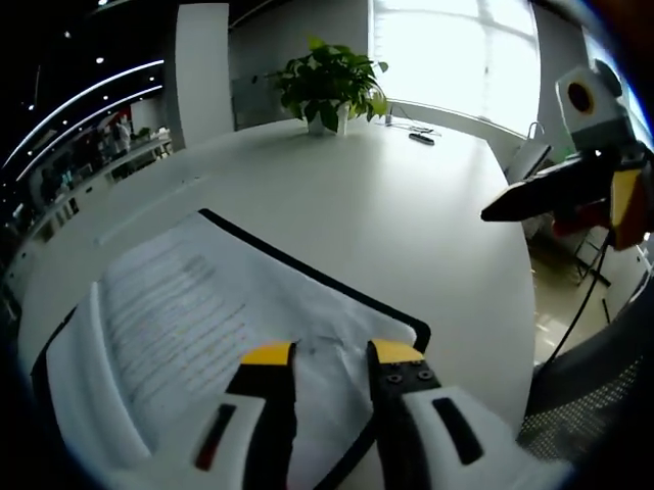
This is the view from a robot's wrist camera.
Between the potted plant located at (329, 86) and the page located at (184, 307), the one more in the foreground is the page.
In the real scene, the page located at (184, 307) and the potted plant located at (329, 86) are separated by 62.8 centimeters, point to point.
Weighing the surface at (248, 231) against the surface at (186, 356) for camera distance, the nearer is the surface at (186, 356).
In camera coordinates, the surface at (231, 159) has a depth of 47.3 centimeters.
